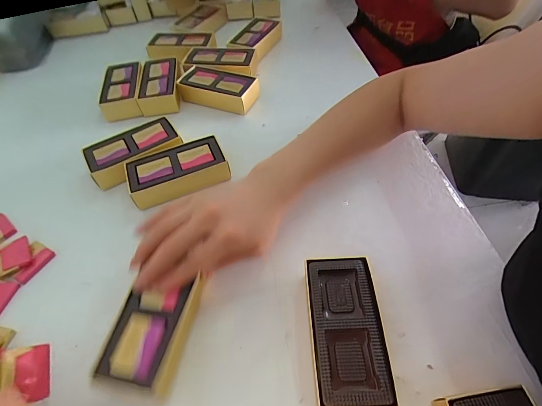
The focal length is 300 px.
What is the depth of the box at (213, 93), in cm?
47.4
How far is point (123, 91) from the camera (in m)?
0.47
